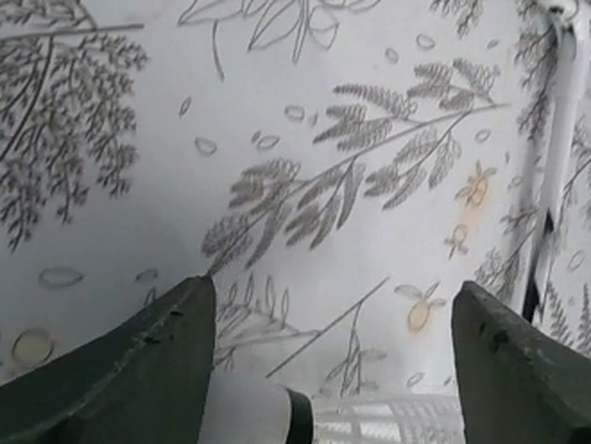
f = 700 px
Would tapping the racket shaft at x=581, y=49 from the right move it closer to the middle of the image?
yes
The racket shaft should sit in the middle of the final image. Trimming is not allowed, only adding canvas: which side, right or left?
right
